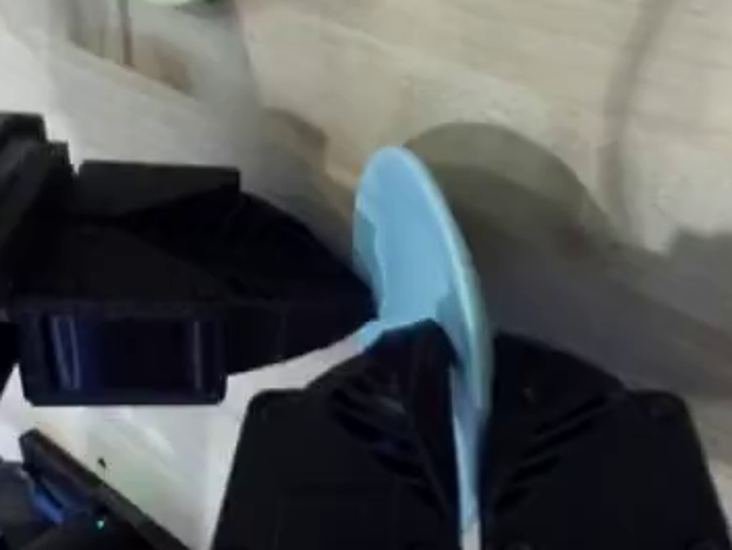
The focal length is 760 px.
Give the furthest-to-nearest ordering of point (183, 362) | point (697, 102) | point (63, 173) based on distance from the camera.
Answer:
point (63, 173)
point (183, 362)
point (697, 102)

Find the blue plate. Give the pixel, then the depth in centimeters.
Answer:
[421,266], 20.7 centimeters

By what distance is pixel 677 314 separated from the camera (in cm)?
20.0

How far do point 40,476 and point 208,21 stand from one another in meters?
0.387

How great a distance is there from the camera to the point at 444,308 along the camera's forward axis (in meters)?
0.187

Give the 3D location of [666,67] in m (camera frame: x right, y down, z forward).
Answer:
(0.073, -0.051, 0.178)

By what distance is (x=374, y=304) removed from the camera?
25.4cm

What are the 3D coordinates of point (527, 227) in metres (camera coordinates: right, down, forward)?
(0.048, -0.014, 0.222)

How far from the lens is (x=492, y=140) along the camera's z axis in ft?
0.716

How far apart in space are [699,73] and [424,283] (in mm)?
87

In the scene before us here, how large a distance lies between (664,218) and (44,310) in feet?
0.531

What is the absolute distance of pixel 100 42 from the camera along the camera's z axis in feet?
1.060

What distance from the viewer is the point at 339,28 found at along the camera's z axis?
0.240 metres

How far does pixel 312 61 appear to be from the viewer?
0.252m

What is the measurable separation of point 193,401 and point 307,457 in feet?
0.305

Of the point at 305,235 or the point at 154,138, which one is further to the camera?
the point at 154,138

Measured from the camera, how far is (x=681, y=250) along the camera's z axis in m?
0.193

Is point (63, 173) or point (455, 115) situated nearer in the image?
point (455, 115)
